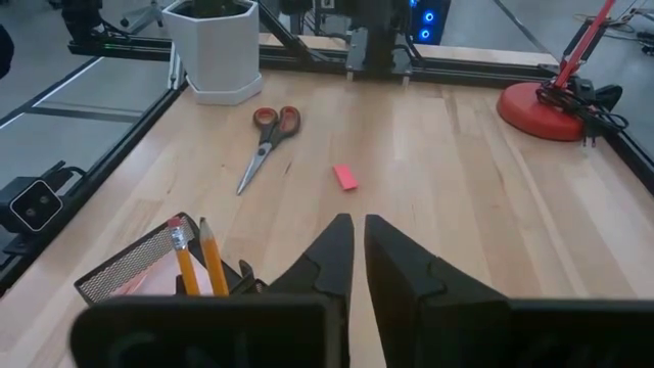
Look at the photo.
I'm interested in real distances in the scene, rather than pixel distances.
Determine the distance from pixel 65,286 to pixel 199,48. About 35.2 cm
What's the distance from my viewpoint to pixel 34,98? About 223.3 cm
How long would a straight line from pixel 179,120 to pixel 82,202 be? About 19.2 cm
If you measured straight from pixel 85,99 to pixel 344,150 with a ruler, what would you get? About 248.0 cm
